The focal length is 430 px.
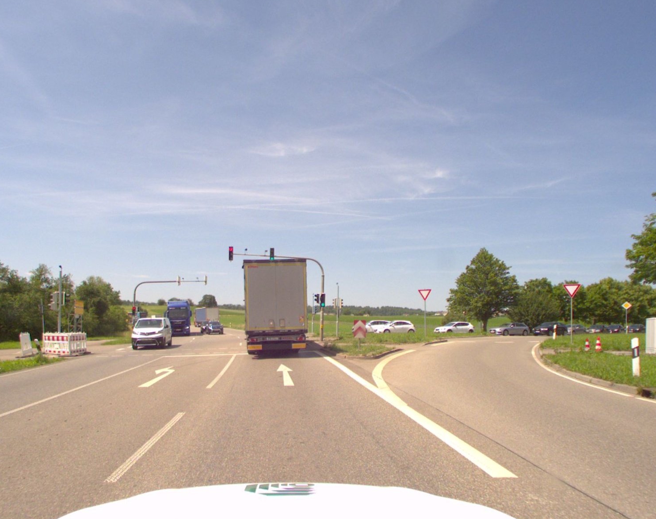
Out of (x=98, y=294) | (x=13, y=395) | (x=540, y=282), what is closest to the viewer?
(x=13, y=395)

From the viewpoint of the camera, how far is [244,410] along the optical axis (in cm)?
697

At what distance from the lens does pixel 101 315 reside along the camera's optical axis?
170 ft

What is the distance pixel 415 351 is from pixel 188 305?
3430cm

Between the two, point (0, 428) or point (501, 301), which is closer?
point (0, 428)

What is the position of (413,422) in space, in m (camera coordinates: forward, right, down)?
(6.35, 1.26, 2.40)

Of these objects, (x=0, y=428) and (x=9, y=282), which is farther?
(x=9, y=282)

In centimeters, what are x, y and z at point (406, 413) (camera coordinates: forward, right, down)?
(698, 125, 250)

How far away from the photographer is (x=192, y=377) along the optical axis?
444 inches

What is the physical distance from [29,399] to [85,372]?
5.06 metres

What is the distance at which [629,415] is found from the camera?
7.31 m

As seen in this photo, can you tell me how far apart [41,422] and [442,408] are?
654cm

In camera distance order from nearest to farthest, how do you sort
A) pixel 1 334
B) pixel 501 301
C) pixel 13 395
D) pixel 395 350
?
1. pixel 13 395
2. pixel 395 350
3. pixel 1 334
4. pixel 501 301

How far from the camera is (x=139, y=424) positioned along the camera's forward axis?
5839 millimetres

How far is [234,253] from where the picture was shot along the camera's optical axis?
2701 centimetres

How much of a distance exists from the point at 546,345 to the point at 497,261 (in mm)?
34435

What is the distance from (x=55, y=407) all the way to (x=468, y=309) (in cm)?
5529

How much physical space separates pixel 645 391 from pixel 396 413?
20.3ft

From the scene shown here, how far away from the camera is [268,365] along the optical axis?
1420 centimetres

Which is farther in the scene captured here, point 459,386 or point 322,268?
point 322,268

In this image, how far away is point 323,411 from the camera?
696 centimetres

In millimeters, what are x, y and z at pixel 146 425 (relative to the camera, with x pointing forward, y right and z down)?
(5766, -2683, 2390)

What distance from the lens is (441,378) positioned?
11.7m
